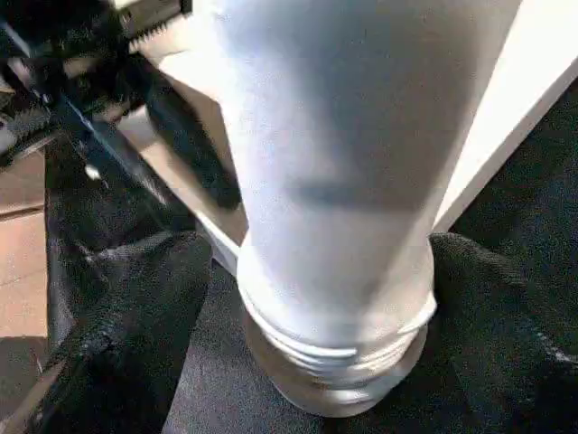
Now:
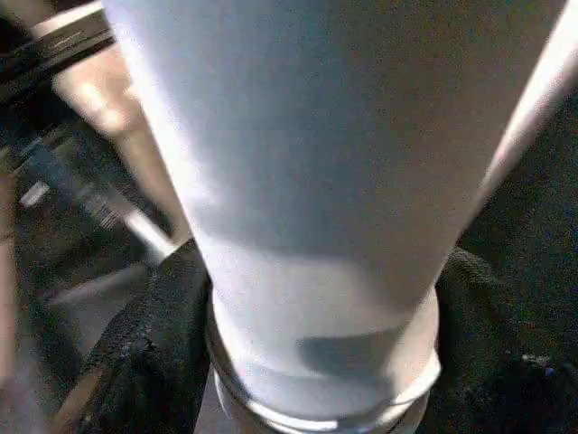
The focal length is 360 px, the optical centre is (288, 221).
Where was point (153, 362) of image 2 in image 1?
on the gripper
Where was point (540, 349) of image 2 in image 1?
on the gripper
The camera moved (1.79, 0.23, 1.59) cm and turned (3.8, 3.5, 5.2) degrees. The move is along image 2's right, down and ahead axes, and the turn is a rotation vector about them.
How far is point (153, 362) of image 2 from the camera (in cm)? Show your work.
In image 1: it moves with the camera, so can't triangulate
Depth by eye: about 6.5 cm
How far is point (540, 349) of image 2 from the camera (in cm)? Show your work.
In image 1: it moves with the camera, so can't triangulate
Depth by eye: about 5.9 cm
